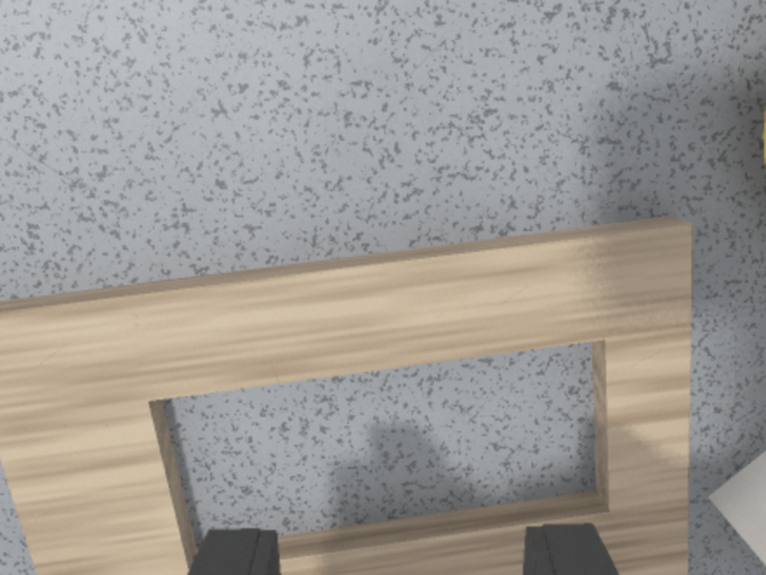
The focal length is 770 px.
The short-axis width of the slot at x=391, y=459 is 4.8 cm.
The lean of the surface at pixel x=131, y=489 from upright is 90°.
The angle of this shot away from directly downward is 17°.
